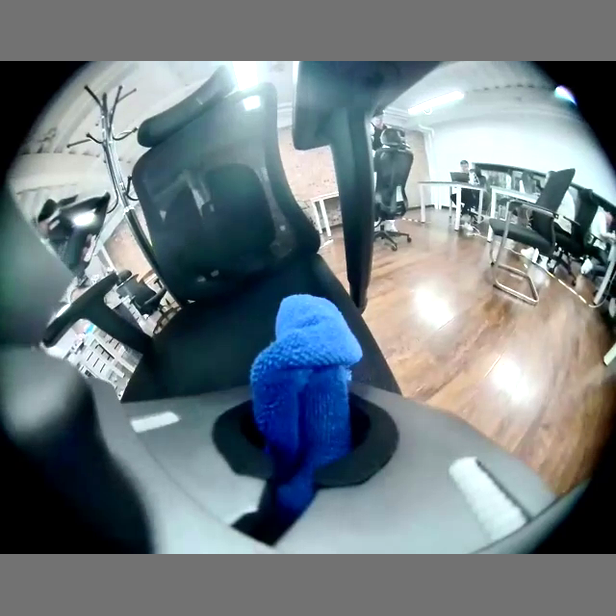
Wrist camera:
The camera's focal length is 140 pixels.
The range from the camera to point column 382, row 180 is one hundred five centimetres.
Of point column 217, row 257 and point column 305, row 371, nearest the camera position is point column 305, row 371.
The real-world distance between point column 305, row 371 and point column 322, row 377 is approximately one centimetre.
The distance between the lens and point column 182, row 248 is twenty-nine centimetres.
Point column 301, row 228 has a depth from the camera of thirty-one centimetres.
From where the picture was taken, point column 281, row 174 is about twenty-three centimetres away.
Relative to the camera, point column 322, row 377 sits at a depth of six centimetres.
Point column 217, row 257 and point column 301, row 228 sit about twenty-two centimetres from each other.
